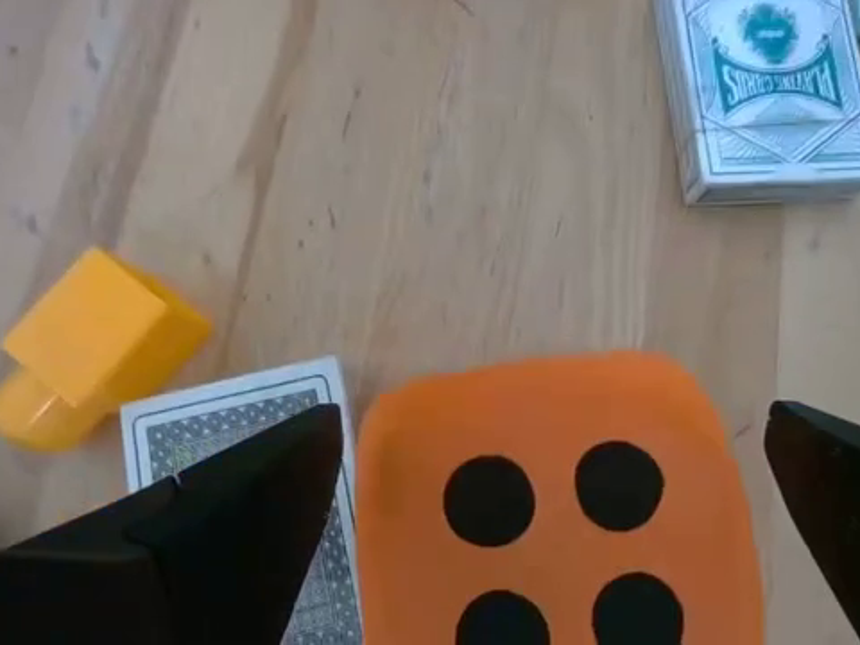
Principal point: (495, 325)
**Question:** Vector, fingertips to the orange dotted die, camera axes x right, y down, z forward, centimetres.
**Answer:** (0.1, 1.3, -0.1)

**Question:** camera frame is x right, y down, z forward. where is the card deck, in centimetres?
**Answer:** (-8.7, 3.1, 16.8)

